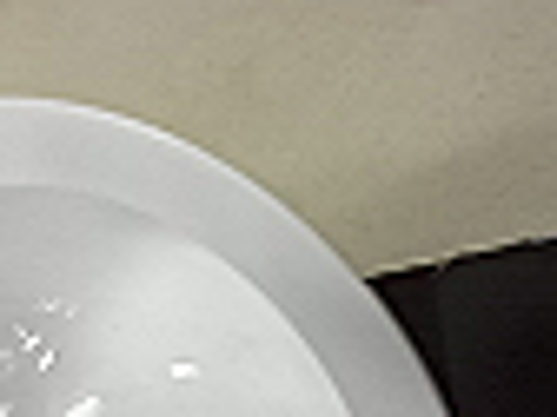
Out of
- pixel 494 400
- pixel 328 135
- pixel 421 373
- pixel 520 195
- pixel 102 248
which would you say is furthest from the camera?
pixel 328 135

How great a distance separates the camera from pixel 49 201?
0.606ft

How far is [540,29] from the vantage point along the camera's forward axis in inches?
30.86

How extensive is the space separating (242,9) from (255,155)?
0.283m

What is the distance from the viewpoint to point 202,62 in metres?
1.079

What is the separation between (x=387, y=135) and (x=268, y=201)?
0.733 meters

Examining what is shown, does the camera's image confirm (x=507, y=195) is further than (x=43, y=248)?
Yes

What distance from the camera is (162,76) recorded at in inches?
43.14

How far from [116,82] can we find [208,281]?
1.035 meters

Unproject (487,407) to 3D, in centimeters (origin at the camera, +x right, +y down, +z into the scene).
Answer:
(15.1, 14.4, 42.2)

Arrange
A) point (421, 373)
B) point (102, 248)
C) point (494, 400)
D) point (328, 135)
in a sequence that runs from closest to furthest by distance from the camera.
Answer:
point (421, 373)
point (102, 248)
point (494, 400)
point (328, 135)

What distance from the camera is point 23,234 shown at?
194 millimetres

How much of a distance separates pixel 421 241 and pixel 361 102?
0.238 metres

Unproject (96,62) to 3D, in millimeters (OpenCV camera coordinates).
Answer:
(-346, -277, 1166)

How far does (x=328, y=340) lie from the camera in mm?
158

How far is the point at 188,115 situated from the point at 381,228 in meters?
0.422

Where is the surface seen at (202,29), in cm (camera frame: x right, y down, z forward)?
(-13.6, -32.2, 110.0)

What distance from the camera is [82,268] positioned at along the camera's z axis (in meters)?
0.202

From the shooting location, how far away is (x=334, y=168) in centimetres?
90.1

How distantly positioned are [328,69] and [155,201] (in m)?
0.820

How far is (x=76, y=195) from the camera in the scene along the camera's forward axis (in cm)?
18.1

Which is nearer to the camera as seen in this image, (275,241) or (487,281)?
(275,241)

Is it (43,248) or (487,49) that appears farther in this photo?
(487,49)
